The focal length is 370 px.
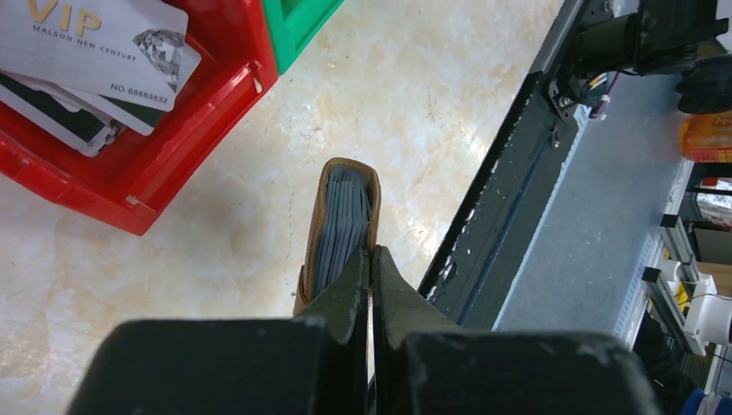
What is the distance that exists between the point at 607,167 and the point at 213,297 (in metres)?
0.588

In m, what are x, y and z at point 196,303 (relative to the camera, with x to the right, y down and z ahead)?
(-0.114, 0.062, 0.240)

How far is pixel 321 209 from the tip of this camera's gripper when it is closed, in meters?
0.032

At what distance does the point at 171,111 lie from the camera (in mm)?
204

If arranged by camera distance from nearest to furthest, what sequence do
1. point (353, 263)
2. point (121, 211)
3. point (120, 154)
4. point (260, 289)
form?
point (353, 263) → point (121, 211) → point (120, 154) → point (260, 289)

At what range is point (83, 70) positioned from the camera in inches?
6.81

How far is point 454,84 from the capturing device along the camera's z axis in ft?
1.190

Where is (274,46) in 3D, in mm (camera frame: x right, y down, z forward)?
(-53, -88, 203)

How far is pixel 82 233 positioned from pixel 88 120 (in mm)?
62

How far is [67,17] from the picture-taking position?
168mm

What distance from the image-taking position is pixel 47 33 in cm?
16.5

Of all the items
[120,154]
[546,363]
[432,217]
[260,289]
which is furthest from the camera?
[432,217]

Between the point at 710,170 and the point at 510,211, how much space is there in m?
2.658

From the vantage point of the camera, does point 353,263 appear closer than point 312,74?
Yes

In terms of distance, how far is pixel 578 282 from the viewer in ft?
1.823

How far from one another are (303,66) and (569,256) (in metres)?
0.454

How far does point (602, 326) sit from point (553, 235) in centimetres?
25.4

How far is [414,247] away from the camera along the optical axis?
353 millimetres

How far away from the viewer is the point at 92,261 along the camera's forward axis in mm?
205

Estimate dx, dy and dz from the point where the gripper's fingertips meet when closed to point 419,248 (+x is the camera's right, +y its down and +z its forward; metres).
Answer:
(0.045, 0.020, 0.207)

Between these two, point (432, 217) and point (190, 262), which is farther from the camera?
point (432, 217)

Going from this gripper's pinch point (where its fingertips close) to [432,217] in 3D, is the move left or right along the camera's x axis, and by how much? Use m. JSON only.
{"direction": "right", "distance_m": 0.058}

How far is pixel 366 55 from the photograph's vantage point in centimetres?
29.9

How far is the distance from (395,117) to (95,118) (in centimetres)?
21.3

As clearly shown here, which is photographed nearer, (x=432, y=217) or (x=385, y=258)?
(x=385, y=258)

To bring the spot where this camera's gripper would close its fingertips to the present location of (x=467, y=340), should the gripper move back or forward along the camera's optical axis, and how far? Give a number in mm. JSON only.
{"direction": "back", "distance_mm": 117}

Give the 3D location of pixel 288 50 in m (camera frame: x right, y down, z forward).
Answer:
(-0.049, -0.092, 0.217)
